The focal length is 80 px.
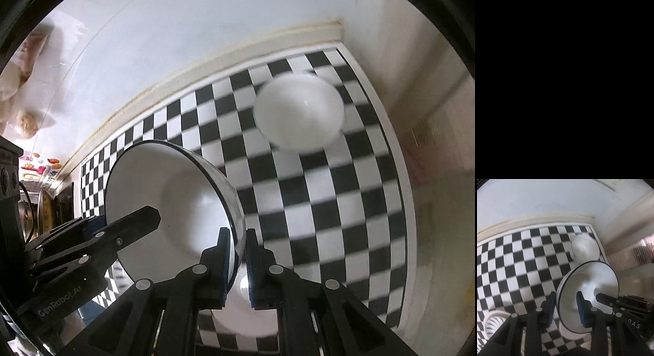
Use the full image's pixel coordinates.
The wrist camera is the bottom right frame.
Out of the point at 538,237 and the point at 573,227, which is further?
the point at 573,227

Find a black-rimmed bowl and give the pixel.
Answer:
(592, 282)

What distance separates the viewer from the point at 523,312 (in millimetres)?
245

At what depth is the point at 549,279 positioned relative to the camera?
1.010 feet

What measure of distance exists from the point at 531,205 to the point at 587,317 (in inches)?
14.64

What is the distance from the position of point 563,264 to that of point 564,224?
8.40 inches

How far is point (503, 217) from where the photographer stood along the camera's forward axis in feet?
0.747

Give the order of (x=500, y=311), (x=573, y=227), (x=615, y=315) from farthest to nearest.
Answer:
(x=573, y=227), (x=500, y=311), (x=615, y=315)

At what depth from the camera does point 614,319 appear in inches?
2.27

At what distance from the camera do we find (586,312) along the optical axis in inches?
2.90

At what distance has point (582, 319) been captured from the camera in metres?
0.070

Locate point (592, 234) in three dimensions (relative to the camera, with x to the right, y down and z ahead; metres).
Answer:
(0.155, -0.191, 0.439)

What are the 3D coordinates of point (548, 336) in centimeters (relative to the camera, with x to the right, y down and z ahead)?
(-6.9, 27.6, 24.5)

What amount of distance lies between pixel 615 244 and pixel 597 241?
0.405 ft

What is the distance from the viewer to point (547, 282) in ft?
0.991

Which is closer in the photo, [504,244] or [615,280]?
[615,280]

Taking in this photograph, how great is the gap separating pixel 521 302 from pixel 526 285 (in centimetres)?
6.9

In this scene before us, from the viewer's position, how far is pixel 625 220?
0.924 ft
